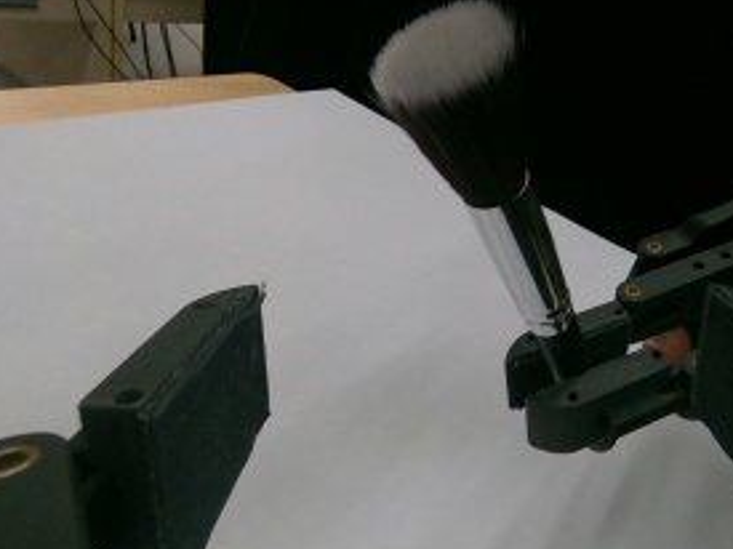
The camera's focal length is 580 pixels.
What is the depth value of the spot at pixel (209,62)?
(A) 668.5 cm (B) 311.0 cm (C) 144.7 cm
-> (C)
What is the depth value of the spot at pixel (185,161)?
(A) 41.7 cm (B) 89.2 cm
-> (A)
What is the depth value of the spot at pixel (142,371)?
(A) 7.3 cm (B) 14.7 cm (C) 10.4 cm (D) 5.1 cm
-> (A)
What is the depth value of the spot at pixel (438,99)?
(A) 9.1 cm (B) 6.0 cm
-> (A)
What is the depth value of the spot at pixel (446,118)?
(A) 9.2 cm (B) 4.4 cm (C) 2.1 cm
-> (A)
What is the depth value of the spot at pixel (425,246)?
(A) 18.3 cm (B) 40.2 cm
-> (B)
